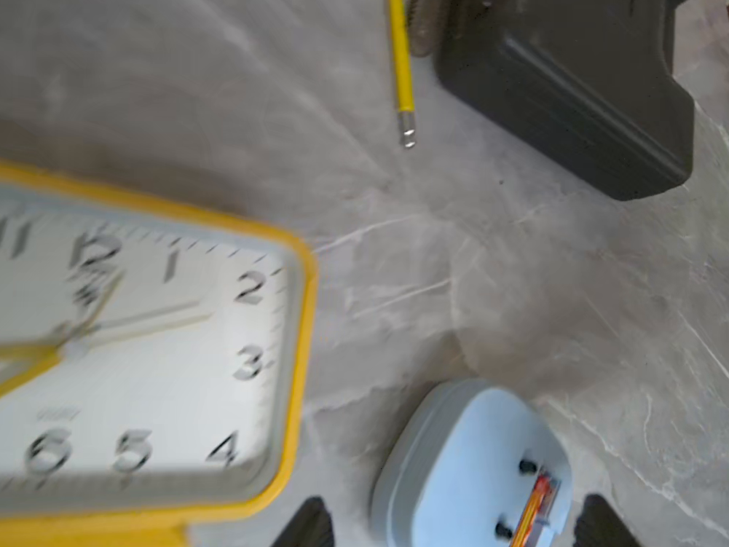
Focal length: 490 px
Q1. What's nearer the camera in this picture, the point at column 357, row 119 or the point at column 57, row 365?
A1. The point at column 57, row 365.

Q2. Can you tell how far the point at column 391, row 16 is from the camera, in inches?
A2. 11.0 inches.

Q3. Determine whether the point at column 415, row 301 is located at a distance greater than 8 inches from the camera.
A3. Yes.

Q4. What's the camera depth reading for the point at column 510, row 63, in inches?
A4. 9.8 inches.

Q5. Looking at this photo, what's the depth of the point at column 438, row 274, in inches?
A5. 11.0 inches.

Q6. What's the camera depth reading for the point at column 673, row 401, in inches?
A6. 14.3 inches.

